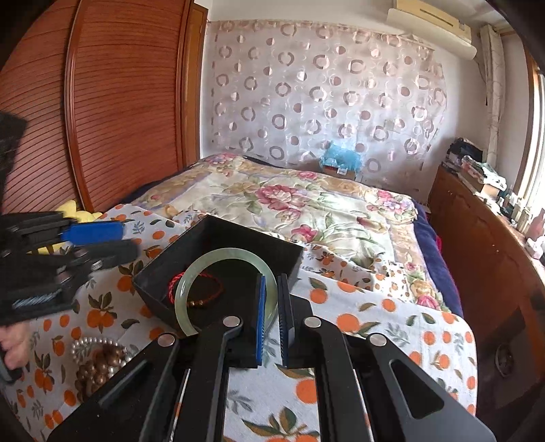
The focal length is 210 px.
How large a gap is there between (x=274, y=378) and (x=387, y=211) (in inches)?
44.04

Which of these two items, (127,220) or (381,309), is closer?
(381,309)

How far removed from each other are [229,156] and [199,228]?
123.0 cm

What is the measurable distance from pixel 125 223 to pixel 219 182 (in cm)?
84.3

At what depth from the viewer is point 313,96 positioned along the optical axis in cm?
158.2

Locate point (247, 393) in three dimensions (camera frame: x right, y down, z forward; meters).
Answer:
(-0.021, 0.145, 0.143)

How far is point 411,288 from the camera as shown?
1.956 ft

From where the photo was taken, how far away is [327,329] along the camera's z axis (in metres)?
0.073

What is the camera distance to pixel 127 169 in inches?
33.16

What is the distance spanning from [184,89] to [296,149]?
120.8cm

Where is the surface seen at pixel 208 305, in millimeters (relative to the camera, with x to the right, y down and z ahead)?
(-68, 82, 209)

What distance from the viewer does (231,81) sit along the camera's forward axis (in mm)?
1672

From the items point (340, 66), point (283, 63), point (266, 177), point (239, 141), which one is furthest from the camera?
point (239, 141)

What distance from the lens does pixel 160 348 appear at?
61mm

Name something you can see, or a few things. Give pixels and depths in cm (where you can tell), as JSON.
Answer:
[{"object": "open black box", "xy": [290, 253], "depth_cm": 22.2}, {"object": "orange-print cloth", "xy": [392, 326], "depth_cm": 19.9}, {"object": "pale green jade bangle", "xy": [218, 258]}]

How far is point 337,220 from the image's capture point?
0.913m

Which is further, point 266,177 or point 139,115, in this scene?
point 266,177

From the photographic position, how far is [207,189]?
1025mm
